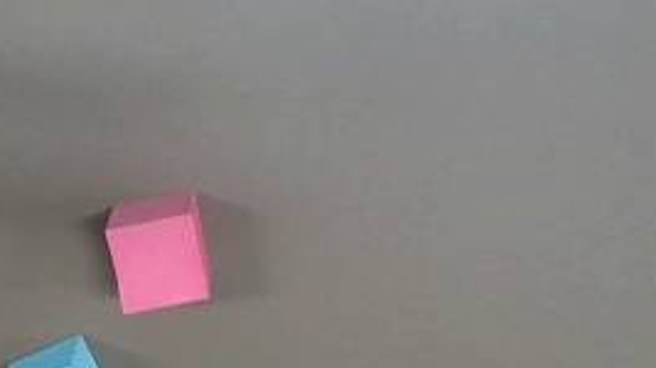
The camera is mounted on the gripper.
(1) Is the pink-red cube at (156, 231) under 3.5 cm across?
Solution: No.
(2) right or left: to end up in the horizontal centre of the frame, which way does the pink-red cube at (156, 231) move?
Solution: right
